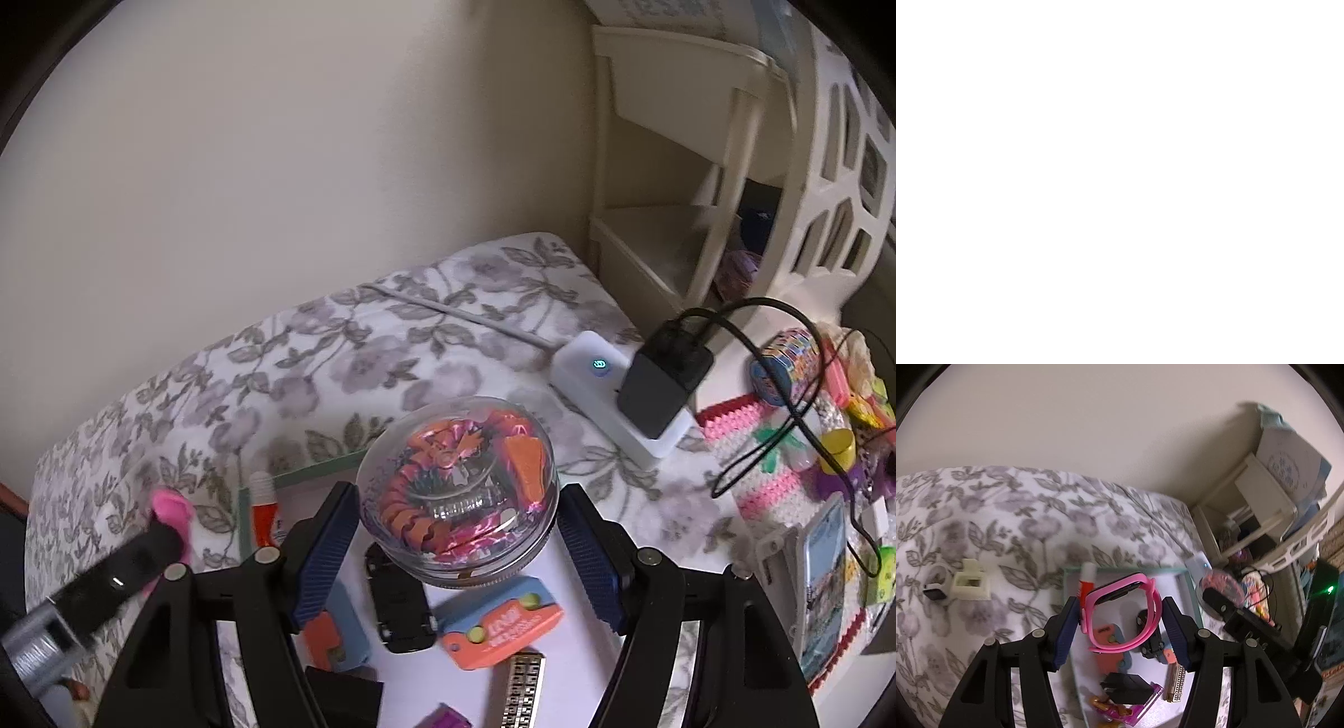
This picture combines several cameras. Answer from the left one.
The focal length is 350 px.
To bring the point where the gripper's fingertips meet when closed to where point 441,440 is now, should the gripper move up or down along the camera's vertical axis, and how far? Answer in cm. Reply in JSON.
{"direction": "up", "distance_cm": 2.2}

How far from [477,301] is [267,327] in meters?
0.247

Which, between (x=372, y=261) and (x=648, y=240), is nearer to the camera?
(x=372, y=261)

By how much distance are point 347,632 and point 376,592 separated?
3.7cm

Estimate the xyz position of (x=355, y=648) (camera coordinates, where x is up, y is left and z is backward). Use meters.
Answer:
(-0.156, 0.062, -0.164)

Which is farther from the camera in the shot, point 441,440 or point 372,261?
point 372,261

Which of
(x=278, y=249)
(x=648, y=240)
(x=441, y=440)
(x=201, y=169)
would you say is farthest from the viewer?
(x=648, y=240)

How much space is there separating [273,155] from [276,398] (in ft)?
0.825

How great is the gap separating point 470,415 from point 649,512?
0.171 m

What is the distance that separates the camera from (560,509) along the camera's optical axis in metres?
0.104

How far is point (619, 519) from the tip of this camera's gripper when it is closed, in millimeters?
142

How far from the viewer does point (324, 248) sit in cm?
35.0

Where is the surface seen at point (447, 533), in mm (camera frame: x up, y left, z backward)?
(-38, 2, -89)

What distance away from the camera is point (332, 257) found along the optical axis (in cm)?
36.0

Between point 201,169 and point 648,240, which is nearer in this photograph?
point 201,169

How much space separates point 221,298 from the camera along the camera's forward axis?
34.4cm

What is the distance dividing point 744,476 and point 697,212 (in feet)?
1.492

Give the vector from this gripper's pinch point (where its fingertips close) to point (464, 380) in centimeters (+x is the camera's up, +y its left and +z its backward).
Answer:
(4.9, -0.6, -15.4)

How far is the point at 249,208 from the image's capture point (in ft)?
0.928

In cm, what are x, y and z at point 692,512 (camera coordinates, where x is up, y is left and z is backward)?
(-8.4, -17.1, -19.5)

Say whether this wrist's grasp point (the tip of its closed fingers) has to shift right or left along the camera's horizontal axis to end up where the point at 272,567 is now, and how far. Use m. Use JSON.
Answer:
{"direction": "left", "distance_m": 0.045}

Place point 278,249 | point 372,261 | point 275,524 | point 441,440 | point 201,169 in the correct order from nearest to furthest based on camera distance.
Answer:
point 441,440
point 275,524
point 201,169
point 278,249
point 372,261

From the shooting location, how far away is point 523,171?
1.119ft

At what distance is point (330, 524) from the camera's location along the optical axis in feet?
0.289

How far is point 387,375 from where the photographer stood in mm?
297

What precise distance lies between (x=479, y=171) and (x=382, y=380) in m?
0.260

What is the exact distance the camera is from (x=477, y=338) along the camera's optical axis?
0.305 m
